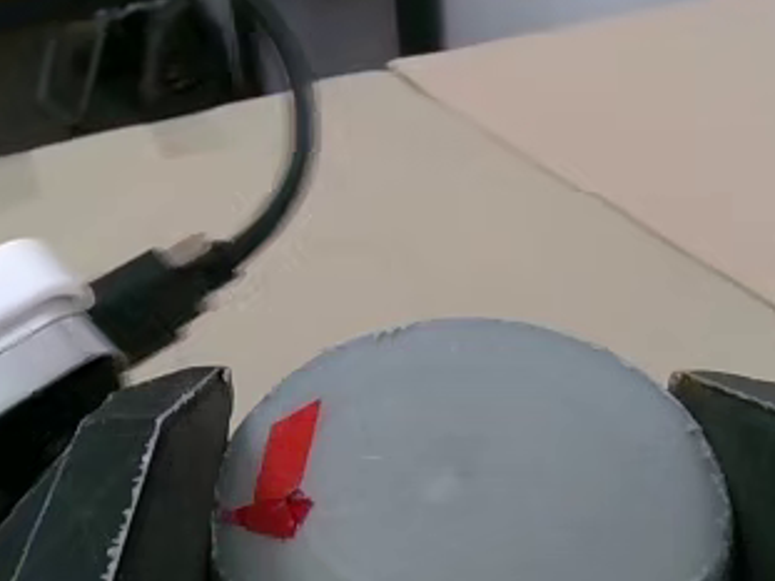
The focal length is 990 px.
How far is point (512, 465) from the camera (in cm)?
8.9
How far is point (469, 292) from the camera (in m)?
0.46
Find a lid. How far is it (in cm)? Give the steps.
Pixel: (467, 539)
Edges: (213, 549), (728, 549)
Size in pixels = 728 - 213 = 515 px
Physical size ~ 4.4 cm
Depth = focal length * physical size / size in pixels = 990 * 4.4 / 515 = 8.5 cm
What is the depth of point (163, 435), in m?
0.08
